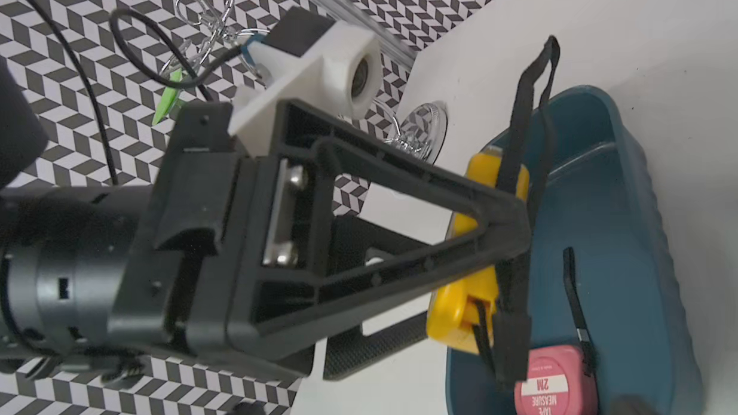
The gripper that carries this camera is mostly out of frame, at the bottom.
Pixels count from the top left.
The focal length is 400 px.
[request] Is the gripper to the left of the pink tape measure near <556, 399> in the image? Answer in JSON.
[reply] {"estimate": true}
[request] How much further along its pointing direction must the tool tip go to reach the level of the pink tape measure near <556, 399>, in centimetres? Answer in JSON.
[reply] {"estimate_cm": 11.4}
